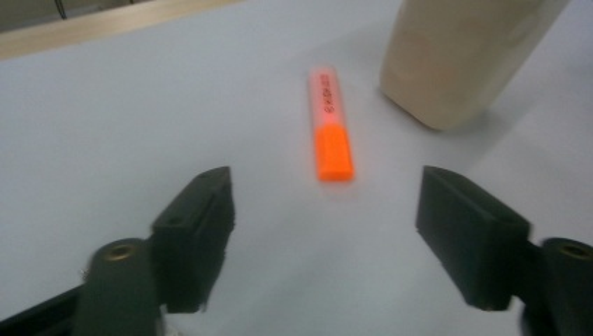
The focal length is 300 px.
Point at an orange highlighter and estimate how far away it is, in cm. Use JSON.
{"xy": [330, 132], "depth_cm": 21.5}
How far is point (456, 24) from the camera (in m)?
0.181
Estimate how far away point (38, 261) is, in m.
0.162
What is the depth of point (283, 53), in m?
0.296
